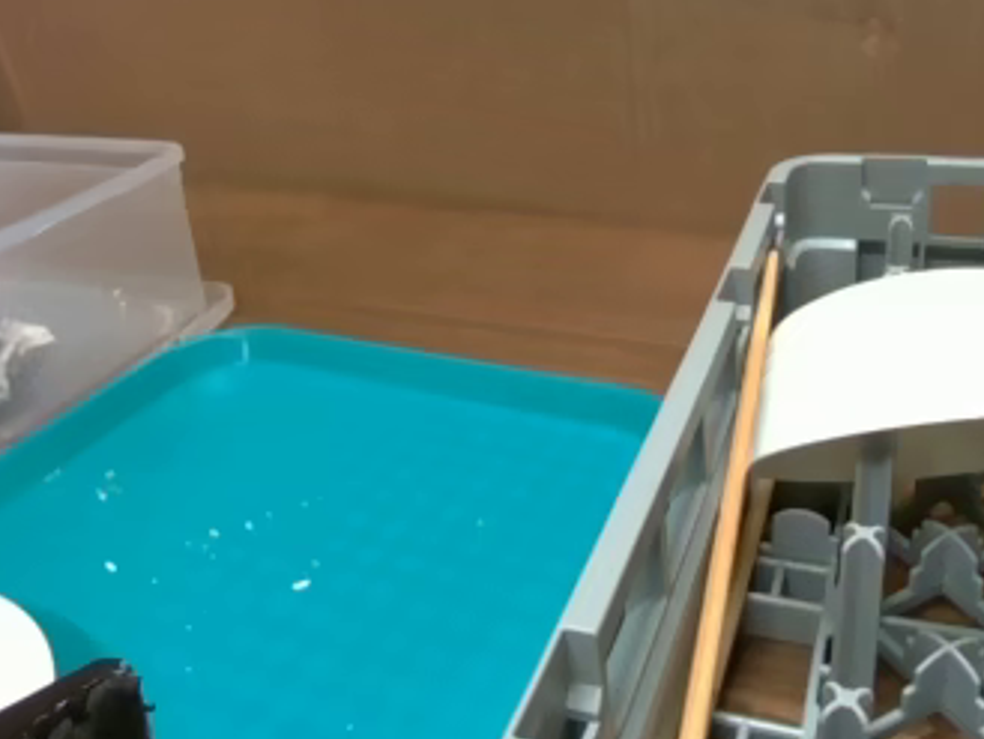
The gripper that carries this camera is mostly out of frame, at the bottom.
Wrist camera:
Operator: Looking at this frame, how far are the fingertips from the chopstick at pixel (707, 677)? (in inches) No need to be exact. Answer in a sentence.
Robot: Measured from the fingertips, the chopstick at pixel (707, 677) is 7 inches away.
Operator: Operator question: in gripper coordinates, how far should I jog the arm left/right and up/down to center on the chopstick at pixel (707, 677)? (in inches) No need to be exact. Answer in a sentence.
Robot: In gripper coordinates, pointing the fingers straight at the chopstick at pixel (707, 677) calls for a shift of 1 inch right and 5 inches down.
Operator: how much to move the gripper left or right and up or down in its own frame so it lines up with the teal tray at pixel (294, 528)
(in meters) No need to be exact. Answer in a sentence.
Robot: The in-plane displacement from the gripper axis to the teal tray at pixel (294, 528) amounts to 0.13 meters left and 0.16 meters down.
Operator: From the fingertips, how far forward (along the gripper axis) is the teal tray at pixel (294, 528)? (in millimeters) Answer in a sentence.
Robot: For the fingertips to be even with the teal tray at pixel (294, 528), the arm must advance 263 millimeters.
